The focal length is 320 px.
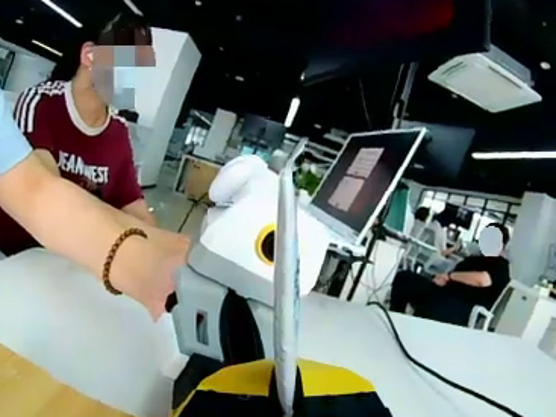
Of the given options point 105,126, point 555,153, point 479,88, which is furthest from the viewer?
point 555,153

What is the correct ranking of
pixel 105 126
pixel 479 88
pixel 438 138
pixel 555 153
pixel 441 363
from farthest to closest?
pixel 555 153, pixel 479 88, pixel 438 138, pixel 105 126, pixel 441 363

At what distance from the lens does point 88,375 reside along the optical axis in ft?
0.636

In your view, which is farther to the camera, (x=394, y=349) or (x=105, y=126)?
(x=105, y=126)

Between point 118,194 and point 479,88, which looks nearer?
point 118,194

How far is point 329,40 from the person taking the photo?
30.44 inches

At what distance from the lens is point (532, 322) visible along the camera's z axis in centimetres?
216.2

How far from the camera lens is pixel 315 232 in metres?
0.181

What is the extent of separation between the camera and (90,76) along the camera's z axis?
583 mm

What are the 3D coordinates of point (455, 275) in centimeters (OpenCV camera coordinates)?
(122.3, 45.6, 194.4)

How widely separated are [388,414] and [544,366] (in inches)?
31.58

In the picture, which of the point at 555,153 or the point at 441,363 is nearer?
the point at 441,363

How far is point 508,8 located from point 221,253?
288.1 cm

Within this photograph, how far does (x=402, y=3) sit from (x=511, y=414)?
2.349 feet

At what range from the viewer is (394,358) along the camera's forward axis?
406 millimetres

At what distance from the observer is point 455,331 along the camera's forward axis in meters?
0.612

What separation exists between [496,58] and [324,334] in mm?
2897

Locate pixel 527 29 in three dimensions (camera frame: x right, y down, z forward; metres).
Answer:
(2.060, -1.520, 1.746)

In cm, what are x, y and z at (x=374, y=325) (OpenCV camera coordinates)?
(17.1, 20.7, 52.5)

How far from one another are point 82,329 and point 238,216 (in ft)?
0.682

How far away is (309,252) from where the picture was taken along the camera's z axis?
181 mm

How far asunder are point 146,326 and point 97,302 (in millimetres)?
64

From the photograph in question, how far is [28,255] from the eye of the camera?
1.040 ft
